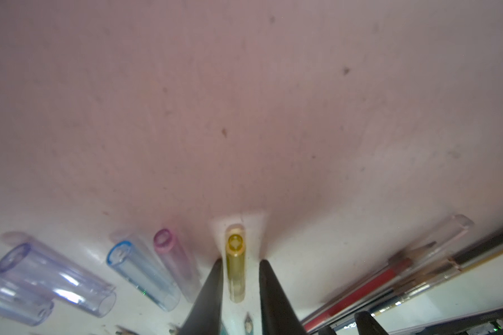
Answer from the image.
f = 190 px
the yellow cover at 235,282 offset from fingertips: left by 0.3 centimetres, then down by 0.4 centimetres, then back by 0.3 centimetres
